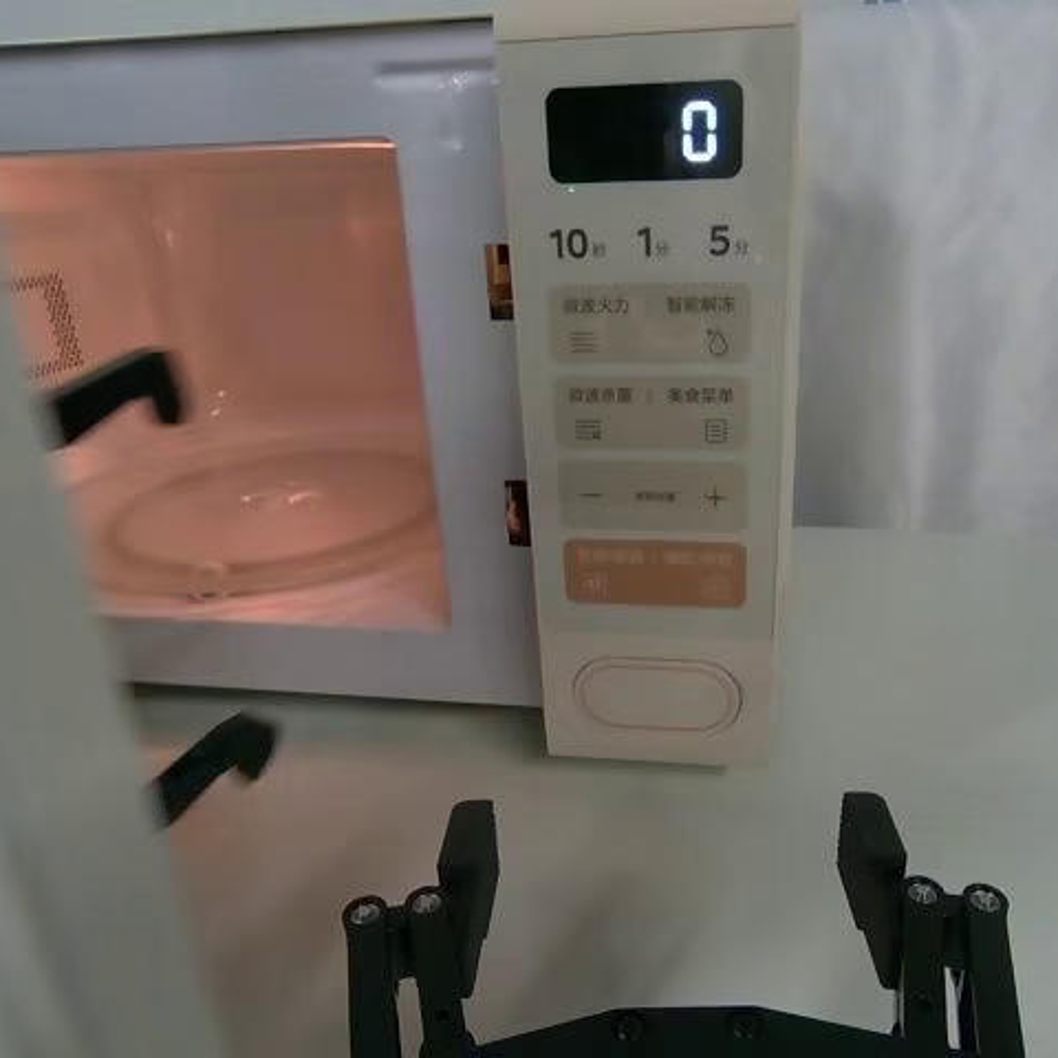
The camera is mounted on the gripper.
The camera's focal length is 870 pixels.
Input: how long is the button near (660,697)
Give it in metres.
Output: 0.058 m
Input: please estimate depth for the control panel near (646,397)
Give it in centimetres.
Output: 25.8 cm
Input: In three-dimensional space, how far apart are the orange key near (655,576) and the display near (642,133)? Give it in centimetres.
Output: 13.0 cm
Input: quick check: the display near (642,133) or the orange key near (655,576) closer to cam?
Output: The display
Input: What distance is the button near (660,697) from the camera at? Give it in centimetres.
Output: 29.8 cm
